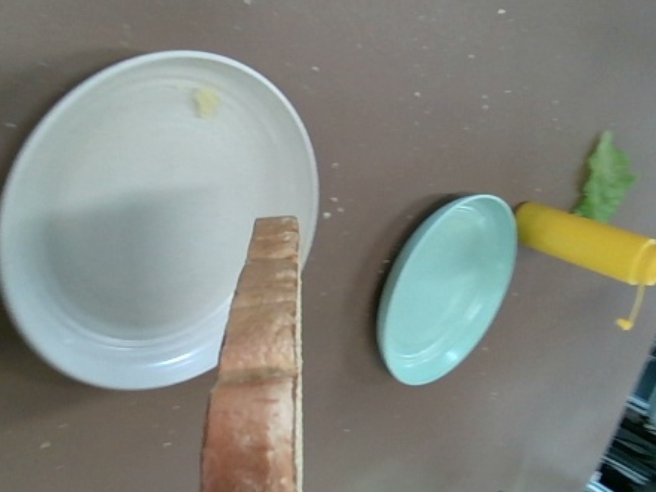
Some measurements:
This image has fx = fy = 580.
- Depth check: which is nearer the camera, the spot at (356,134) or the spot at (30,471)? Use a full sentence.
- Of the two, the spot at (356,134) and the spot at (30,471), the one nearest the camera is the spot at (30,471).
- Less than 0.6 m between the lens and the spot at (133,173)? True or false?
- true
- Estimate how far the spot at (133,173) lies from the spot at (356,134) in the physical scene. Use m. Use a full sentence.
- The 3D distance between the spot at (356,134) and the spot at (133,173) comes to 0.181 m.
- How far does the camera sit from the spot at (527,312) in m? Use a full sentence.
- The z-distance from the camera to the spot at (527,312) is 0.781 m.
